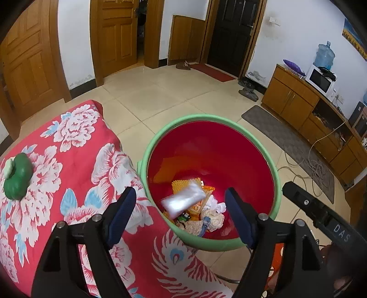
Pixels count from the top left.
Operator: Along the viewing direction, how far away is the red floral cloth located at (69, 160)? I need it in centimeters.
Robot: 17.0
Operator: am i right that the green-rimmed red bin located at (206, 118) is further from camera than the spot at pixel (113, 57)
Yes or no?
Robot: No.
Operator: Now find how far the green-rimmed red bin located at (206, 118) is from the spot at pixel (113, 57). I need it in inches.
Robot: 80.8
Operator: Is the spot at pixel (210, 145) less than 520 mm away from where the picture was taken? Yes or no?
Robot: Yes.
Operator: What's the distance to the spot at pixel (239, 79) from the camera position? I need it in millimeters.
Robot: 1918
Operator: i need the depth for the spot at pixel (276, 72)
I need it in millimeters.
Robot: 1078
